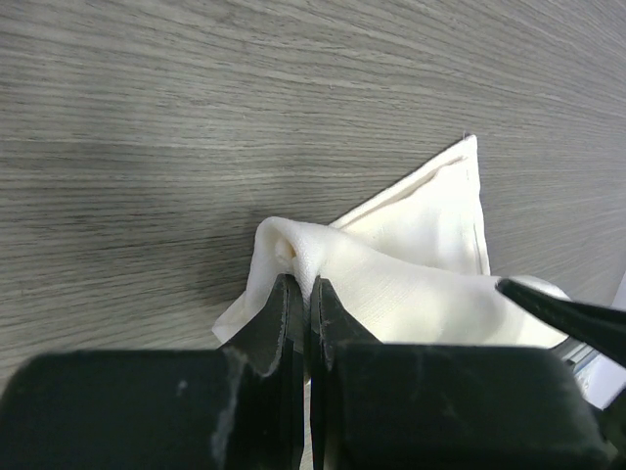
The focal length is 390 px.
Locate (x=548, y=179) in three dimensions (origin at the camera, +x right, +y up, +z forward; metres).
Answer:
(0.193, 0.047, 0.313)

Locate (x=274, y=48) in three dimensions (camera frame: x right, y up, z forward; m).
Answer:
(-0.014, 0.065, 0.133)

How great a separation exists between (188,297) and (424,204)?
133 mm

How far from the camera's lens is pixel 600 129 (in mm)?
352

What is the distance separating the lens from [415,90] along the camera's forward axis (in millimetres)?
183

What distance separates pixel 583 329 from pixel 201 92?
175 millimetres

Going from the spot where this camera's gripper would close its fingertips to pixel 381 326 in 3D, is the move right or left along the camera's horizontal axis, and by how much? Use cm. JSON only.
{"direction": "right", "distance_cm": 3.6}

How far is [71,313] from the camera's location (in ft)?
0.390

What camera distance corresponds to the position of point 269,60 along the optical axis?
5.24 inches

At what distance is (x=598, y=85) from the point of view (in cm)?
31.6

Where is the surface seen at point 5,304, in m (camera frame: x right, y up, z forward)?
(-0.087, -0.019, 0.107)

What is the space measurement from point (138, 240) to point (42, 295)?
0.031 metres

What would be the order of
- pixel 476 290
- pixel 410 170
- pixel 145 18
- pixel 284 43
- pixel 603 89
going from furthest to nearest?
pixel 603 89 > pixel 476 290 > pixel 410 170 > pixel 284 43 > pixel 145 18

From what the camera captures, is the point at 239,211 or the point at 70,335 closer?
the point at 70,335

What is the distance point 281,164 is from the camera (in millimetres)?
150

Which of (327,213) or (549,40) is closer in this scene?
(327,213)

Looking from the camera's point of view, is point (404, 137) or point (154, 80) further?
point (404, 137)

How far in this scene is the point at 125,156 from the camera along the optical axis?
11.4 centimetres

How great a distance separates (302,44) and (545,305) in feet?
0.496

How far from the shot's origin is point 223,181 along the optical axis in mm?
137

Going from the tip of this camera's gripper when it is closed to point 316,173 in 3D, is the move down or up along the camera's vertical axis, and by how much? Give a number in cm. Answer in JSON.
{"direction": "up", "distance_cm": 4.5}

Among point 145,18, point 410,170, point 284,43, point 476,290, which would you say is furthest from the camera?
point 476,290

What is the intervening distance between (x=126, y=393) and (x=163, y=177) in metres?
0.103

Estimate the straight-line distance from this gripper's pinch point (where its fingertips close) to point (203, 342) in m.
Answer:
0.047

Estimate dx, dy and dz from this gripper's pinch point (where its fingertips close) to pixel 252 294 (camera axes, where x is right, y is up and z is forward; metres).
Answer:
(-0.021, -0.004, 0.004)

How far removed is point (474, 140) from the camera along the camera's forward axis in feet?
0.738

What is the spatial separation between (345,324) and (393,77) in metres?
0.124
